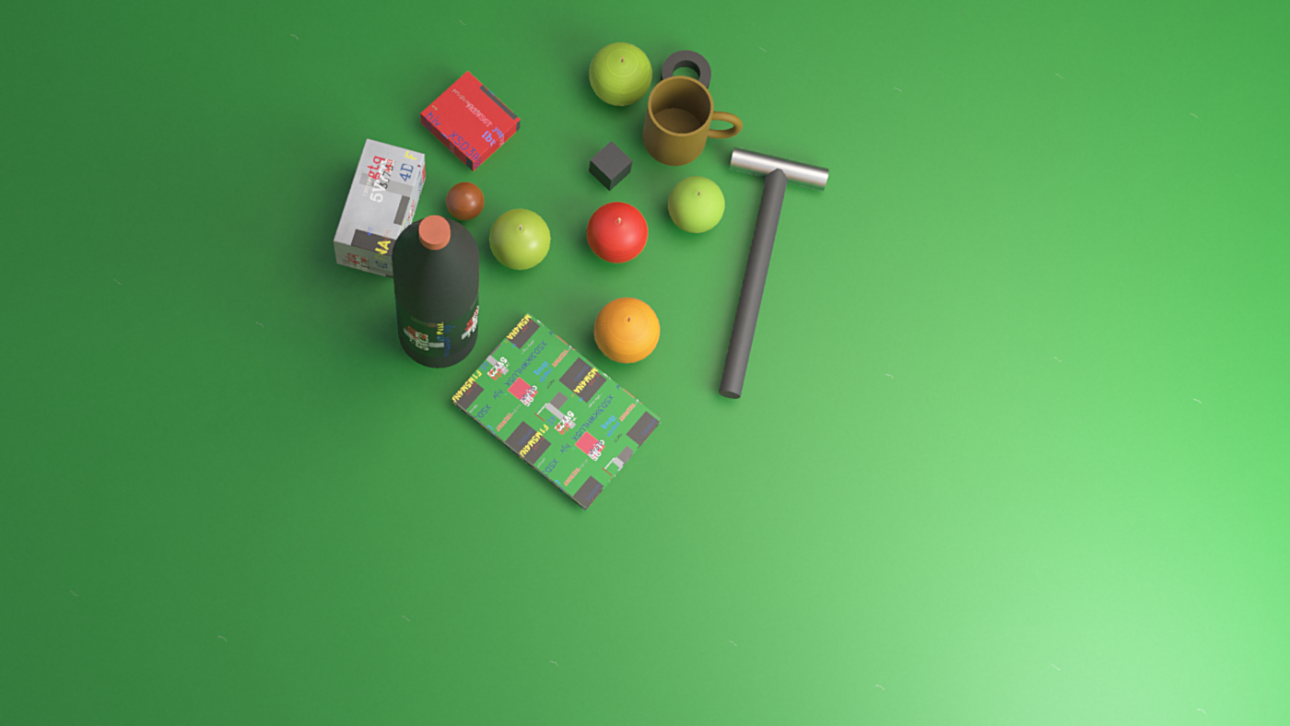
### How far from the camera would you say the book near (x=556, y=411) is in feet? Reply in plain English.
I'd estimate 8.2 ft.

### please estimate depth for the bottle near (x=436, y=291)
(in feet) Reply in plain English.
I'd say 7.5 ft.

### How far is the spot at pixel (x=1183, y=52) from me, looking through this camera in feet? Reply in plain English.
Approximately 8.9 ft.

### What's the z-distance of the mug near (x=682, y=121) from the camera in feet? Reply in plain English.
Around 8.6 ft.

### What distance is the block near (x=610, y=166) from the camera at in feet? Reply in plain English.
About 8.4 ft from the camera.

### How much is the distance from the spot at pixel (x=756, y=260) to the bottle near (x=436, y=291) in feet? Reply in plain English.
I'd say 1.4 ft.

